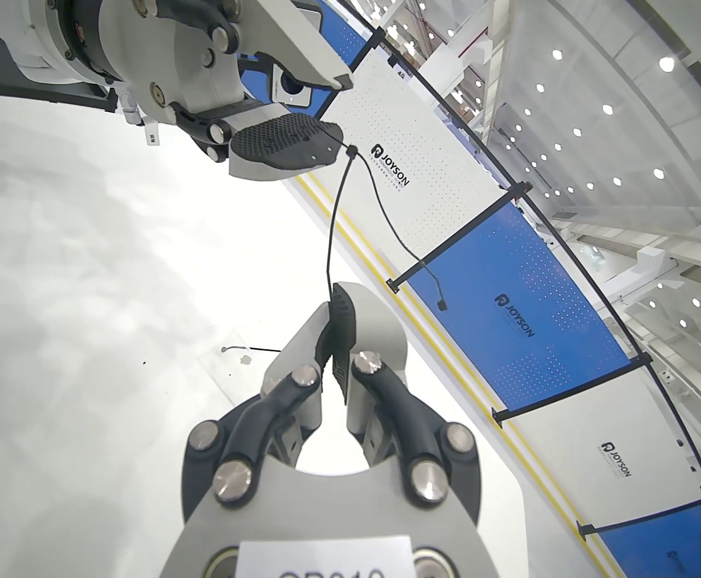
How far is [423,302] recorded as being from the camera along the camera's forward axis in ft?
6.319

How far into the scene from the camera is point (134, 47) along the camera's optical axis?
0.112m

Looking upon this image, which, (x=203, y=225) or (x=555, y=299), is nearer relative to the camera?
(x=203, y=225)

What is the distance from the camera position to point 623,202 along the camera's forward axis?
17.767 ft

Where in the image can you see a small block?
(441,305)

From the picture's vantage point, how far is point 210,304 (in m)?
0.296

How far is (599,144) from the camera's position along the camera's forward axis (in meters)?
4.833

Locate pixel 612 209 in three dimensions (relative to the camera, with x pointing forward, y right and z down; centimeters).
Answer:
(591.2, 632.1, -187.5)

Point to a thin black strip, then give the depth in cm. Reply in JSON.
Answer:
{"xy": [262, 348], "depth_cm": 31.0}

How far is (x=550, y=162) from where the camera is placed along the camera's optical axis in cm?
660.0

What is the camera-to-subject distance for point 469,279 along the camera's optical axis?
1.761 metres

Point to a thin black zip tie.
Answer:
[331,229]

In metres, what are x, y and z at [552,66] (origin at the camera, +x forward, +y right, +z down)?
(4.360, 3.719, -4.011)

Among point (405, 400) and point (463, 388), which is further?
point (463, 388)

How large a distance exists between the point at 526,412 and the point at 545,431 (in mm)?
377

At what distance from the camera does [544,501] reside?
2090 millimetres

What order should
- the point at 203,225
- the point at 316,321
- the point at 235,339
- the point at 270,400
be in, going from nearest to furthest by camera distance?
the point at 270,400 < the point at 316,321 < the point at 235,339 < the point at 203,225

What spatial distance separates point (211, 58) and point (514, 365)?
224.3cm

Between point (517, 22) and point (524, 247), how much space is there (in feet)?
17.947

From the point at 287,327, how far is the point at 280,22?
0.311 m
